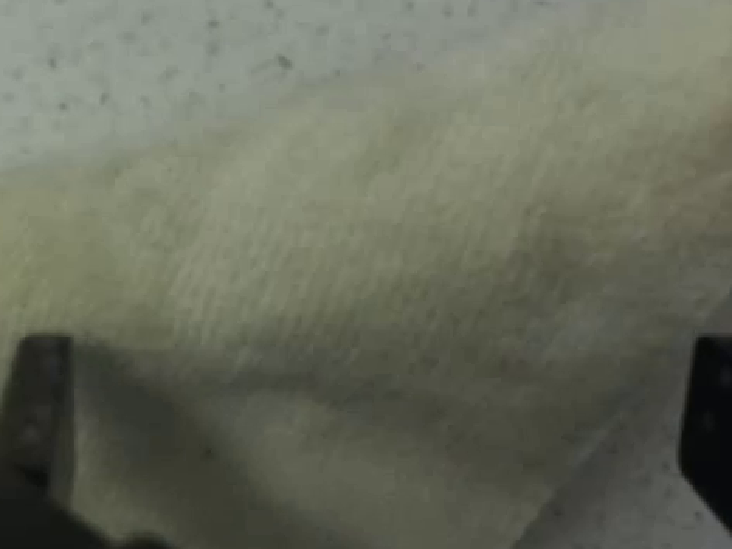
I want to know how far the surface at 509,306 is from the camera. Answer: approximately 0.177 m
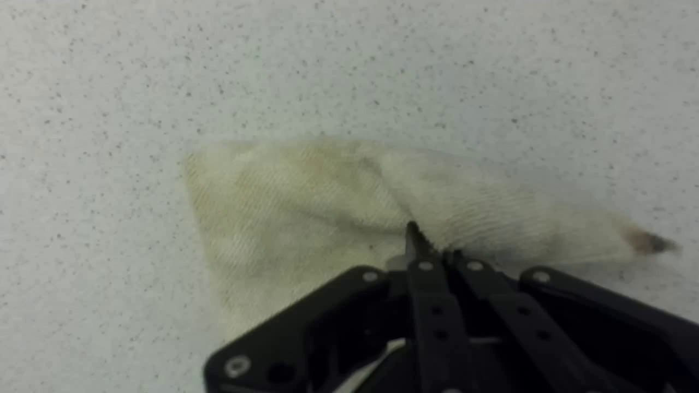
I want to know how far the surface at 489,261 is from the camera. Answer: approximately 0.157 m
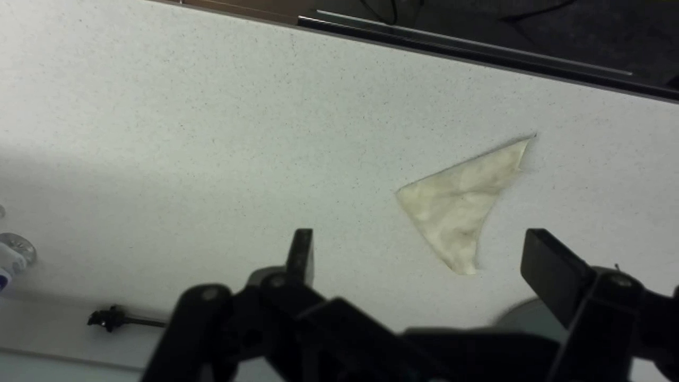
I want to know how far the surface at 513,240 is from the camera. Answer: approximately 0.666 m
